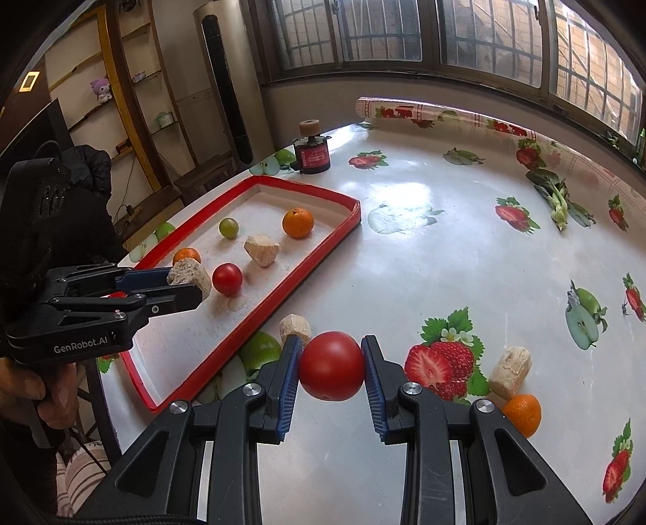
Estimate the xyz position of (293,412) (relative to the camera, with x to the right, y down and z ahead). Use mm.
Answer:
(-26, 99, 163)

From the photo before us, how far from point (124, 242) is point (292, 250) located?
5.457 ft

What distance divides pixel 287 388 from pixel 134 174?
2.17m

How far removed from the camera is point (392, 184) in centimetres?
34.3

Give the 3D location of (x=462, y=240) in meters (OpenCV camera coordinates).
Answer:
(0.150, -0.042, 0.251)

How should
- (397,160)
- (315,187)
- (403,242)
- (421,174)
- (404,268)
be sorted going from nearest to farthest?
(404,268)
(403,242)
(315,187)
(421,174)
(397,160)

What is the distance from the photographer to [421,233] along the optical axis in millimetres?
266

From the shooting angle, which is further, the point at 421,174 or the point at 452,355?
the point at 421,174

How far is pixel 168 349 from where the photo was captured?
205 millimetres

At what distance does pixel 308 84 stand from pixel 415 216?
1670 millimetres

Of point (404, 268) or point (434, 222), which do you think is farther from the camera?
point (434, 222)

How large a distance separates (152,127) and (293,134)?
3.841 feet

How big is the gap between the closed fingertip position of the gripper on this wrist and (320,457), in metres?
0.09

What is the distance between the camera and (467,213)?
28.1 cm

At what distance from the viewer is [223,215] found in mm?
342

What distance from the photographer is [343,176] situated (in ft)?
1.24

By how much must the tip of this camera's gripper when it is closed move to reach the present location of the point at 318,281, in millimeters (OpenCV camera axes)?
(-12, -34, 112)

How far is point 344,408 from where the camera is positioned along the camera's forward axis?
0.16 metres

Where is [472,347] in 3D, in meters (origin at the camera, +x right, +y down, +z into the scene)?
(0.117, 0.057, 0.174)

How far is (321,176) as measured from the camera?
1.265 feet

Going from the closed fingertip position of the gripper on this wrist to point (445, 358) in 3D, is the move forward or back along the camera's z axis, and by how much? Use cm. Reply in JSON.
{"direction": "forward", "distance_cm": 4.4}

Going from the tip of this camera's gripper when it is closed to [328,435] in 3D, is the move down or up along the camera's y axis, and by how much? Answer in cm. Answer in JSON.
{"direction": "down", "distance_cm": 7.4}

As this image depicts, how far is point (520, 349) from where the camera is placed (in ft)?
0.46

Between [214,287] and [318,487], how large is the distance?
218mm

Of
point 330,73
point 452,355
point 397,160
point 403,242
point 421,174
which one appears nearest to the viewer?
point 452,355

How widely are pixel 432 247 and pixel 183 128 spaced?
2.01 meters

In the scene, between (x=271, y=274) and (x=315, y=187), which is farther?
(x=315, y=187)
